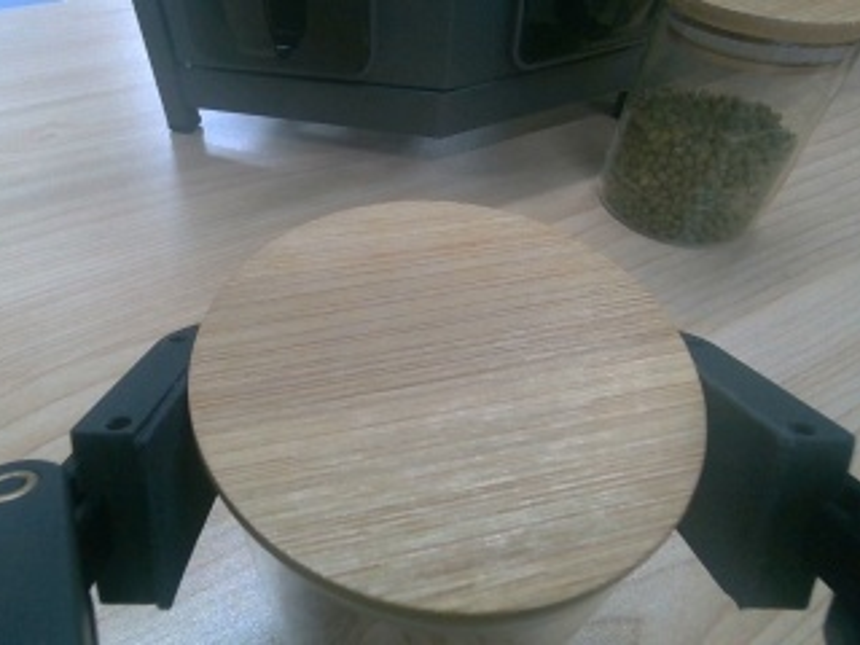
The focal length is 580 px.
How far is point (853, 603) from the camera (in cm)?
6.2
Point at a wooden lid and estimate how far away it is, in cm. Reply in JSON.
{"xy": [447, 396], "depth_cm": 7.0}
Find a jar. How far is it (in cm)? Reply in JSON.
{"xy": [748, 60], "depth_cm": 18.1}
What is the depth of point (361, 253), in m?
0.085
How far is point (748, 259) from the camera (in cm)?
22.6
